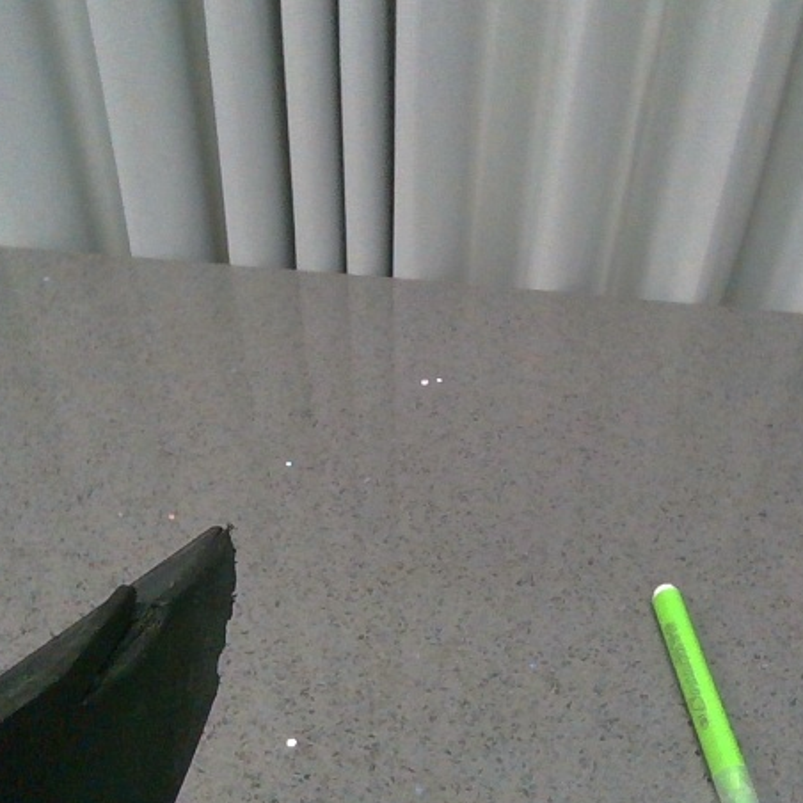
What's the gripper-frame vertical offset between the gripper's line and the green marker?
Offset is 204 millimeters down.

distance left right from fingers to the green marker?
102 millimeters right.

Advance the TCP 60 millimeters along its approach direction: would it remain short of the green marker? (Y/N)
Y.

